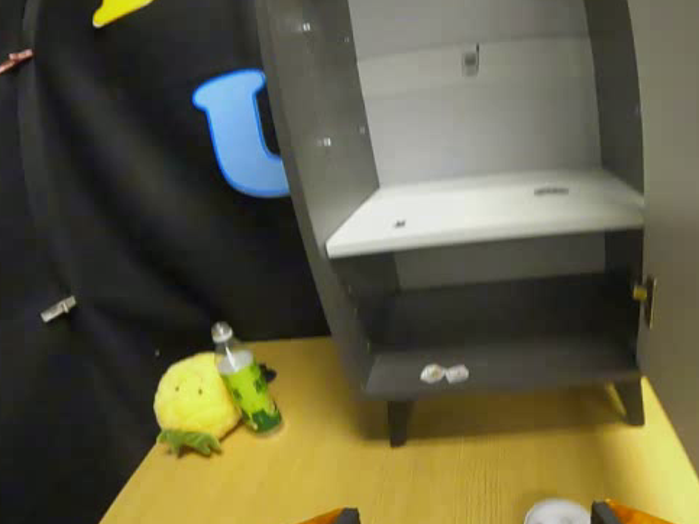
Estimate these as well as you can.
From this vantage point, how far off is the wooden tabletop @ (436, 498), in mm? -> 483 millimetres
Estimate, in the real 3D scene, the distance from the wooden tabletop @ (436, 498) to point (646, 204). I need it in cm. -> 44.0 centimetres
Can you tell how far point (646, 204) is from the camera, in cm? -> 38.4 centimetres
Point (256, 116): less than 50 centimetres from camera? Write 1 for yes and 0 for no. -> 0
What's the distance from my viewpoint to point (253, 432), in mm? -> 696 millimetres
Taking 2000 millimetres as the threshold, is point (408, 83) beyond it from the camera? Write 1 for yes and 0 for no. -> 0
